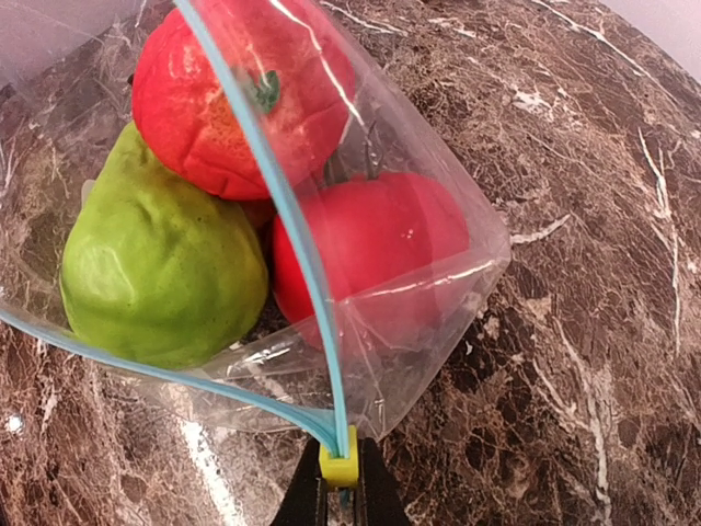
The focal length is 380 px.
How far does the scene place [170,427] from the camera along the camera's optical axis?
0.16 metres

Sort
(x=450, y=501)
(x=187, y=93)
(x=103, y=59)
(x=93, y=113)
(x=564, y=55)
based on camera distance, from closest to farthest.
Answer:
1. (x=187, y=93)
2. (x=450, y=501)
3. (x=564, y=55)
4. (x=93, y=113)
5. (x=103, y=59)

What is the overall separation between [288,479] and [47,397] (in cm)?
16.0

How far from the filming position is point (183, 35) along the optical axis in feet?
0.26

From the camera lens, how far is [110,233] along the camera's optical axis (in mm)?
88

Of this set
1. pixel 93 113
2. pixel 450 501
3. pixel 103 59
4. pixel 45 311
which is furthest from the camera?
pixel 103 59

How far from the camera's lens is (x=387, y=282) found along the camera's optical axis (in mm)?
115

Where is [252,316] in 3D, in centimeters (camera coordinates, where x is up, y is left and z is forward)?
(-1.7, 2.8, 11.7)

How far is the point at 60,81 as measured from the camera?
31.3 centimetres

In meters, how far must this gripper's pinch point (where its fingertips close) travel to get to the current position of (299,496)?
0.03

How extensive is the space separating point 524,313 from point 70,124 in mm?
391

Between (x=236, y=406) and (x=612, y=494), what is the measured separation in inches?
7.62

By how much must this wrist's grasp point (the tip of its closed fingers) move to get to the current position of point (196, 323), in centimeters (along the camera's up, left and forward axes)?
(3.5, 4.0, 0.5)

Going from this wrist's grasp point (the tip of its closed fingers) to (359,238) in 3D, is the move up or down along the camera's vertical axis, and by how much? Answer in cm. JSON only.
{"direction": "up", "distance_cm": 5.9}

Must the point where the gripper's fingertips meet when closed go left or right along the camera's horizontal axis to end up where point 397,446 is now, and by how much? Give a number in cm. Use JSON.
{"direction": "right", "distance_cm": 2.5}

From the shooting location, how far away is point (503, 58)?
0.805 ft

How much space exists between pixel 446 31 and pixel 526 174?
0.16 metres

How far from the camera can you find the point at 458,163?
0.21 metres

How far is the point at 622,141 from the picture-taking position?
8.14 inches

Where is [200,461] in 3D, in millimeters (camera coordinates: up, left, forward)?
(-96, 68, 156)

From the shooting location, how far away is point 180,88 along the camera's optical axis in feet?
0.27

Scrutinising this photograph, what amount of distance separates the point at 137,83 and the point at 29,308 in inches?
8.29

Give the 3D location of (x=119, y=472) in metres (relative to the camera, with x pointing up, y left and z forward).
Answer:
(-0.111, 0.117, 0.155)

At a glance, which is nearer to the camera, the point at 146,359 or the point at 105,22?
the point at 146,359

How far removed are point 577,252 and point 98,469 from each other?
0.29 meters

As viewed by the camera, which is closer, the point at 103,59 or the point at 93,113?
the point at 93,113

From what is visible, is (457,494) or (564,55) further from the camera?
(564,55)
